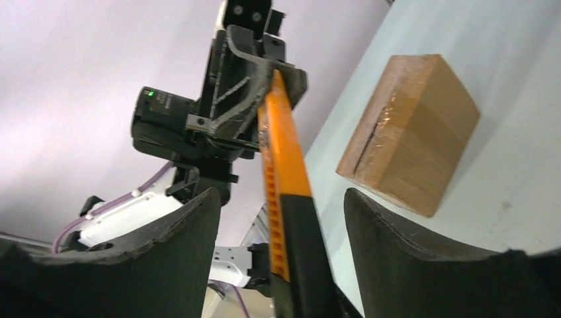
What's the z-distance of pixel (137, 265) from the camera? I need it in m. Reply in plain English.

0.065 meters.

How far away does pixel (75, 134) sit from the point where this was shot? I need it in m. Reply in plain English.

0.640 meters from the camera.

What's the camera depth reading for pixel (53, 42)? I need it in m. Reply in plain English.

Somewhere near 0.577 meters.

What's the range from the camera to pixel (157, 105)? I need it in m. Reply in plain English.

Somewhere near 0.278 meters.

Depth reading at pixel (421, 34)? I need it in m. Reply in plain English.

0.646 meters.

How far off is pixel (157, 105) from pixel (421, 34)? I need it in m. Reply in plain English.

I'd say 0.620 meters.

